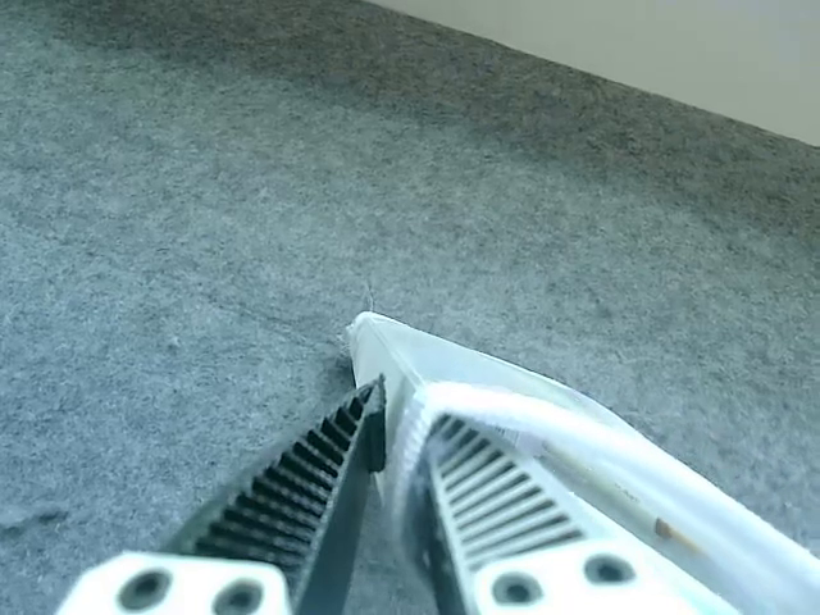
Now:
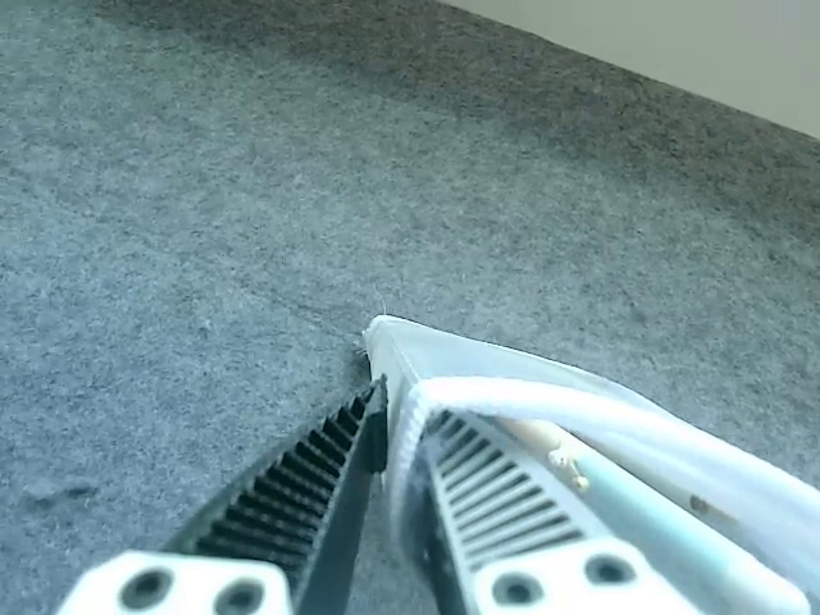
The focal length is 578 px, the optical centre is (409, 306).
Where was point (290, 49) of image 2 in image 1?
[251, 64]
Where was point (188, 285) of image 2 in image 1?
[156, 303]
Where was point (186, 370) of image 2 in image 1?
[155, 389]
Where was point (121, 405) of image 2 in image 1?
[90, 427]
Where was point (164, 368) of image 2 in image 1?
[133, 387]
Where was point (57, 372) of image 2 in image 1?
[23, 397]
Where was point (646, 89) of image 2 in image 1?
[604, 90]
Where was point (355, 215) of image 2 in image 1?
[321, 226]
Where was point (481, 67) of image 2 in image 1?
[443, 75]
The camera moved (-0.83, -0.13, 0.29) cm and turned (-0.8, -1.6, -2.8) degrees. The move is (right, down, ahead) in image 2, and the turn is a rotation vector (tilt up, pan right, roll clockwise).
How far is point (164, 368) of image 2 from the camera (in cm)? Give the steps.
In image 1: (133, 387)
Lens distortion: small
Without the rotation = (133, 387) rotated by (0.8, 1.6, 2.8) degrees = (150, 365)
Parallax in x = 150 - 164 = -14 px
Pixels from centre = 150 - 409 = -259 px
Depth = (focal length * move right - pixels from centre * move ahead) / parallax = (578 * (-0.83) - (-259) * 0.29) / (-14) = (-479.74 - (-75.11)) / (-14) = -404.63 / (-14) = 28.9 cm
